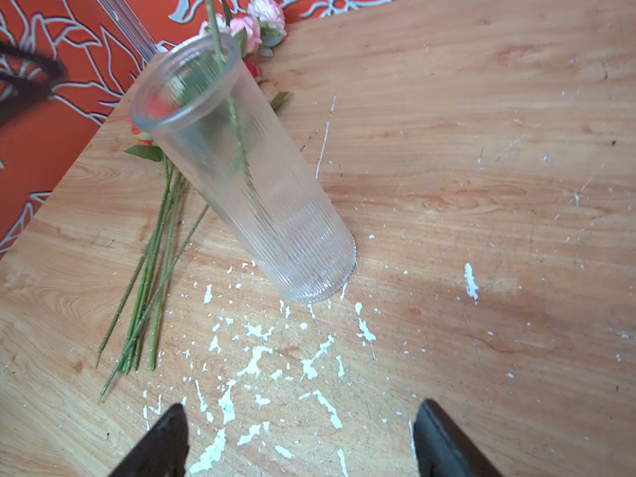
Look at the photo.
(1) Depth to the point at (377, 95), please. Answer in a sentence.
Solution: The camera sees the point at (377, 95) at a depth of 16.2 inches.
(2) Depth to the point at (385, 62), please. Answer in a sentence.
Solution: The camera sees the point at (385, 62) at a depth of 17.2 inches.
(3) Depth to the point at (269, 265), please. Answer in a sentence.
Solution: The camera sees the point at (269, 265) at a depth of 10.1 inches.
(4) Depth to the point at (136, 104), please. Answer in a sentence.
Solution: The camera sees the point at (136, 104) at a depth of 6.7 inches.
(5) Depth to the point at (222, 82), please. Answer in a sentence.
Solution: The camera sees the point at (222, 82) at a depth of 6.0 inches.
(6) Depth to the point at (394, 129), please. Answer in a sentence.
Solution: The camera sees the point at (394, 129) at a depth of 14.7 inches.
